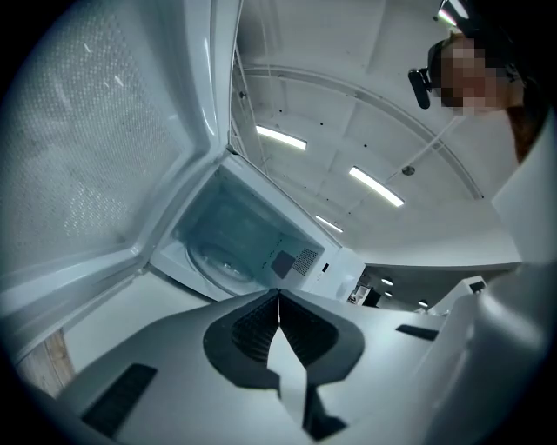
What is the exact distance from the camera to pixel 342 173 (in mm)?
3070

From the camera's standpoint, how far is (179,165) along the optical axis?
11.8cm

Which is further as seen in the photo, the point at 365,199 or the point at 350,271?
the point at 365,199

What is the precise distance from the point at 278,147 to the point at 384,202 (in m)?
3.202

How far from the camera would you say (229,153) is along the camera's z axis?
0.624 ft

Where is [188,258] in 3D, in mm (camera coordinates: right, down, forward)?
(-167, 65, 209)

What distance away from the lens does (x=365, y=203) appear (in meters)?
3.257

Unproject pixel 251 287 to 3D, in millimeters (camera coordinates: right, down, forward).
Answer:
(-67, 157, 298)

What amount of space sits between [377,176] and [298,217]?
329.8 centimetres

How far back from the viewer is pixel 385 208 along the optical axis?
9.531 ft

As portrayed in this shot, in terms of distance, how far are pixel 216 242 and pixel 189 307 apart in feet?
0.901

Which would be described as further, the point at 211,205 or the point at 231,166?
the point at 211,205

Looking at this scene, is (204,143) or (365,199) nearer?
(204,143)

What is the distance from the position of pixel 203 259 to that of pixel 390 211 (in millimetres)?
4056

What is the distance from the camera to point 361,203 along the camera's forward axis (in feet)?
11.063

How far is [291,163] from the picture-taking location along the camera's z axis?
12.404ft

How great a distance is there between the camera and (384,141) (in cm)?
178.1
